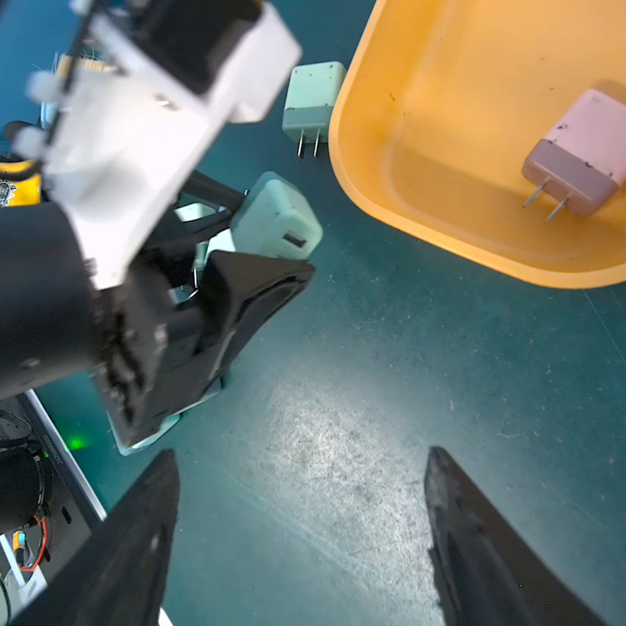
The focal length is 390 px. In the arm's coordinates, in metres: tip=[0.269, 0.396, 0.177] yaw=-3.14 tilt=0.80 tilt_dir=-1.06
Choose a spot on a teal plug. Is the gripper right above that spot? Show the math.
Teal plug: at (317, 80)
Going straight down, the gripper lands at: (422, 404)
Offset right in the image ~ -0.053 m
Offset up in the image ~ 0.202 m
Image right, in the arm's axes = (cos(yaw), sin(yaw)) = (cos(-3.14), sin(-3.14)) = (-1.000, -0.002)
Image up, in the arm's axes = (-sin(yaw), cos(yaw)) = (0.002, -1.000)
Move = offset right * image right + offset up * image up = -0.053 * (-1.000, -0.002) + 0.202 * (0.002, -1.000) = (0.053, -0.202) m
Target = tip + move = (0.269, 0.396) + (0.053, -0.202) = (0.322, 0.194) m
Distance to move = sqrt(0.053**2 + (-0.202)**2) = 0.209 m
Lined up (within 0.02 m)? 0.209 >= 0.02, so no
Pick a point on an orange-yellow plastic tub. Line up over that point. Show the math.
Orange-yellow plastic tub: at (521, 14)
Going straight down, the gripper lands at: (422, 404)
Offset right in the image ~ 0.073 m
Offset up in the image ~ 0.220 m
Image right, in the arm's axes = (cos(yaw), sin(yaw)) = (cos(-3.14), sin(-3.14)) = (-1.000, -0.002)
Image up, in the arm's axes = (-sin(yaw), cos(yaw)) = (0.002, -1.000)
Move = offset right * image right + offset up * image up = 0.073 * (-1.000, -0.002) + 0.220 * (0.002, -1.000) = (-0.073, -0.220) m
Target = tip + move = (0.269, 0.396) + (-0.073, -0.220) = (0.196, 0.176) m
Distance to move = sqrt((-0.073)**2 + (-0.220)**2) = 0.232 m
Lined up before the move (within 0.02 m)? 0.232 >= 0.02, so no
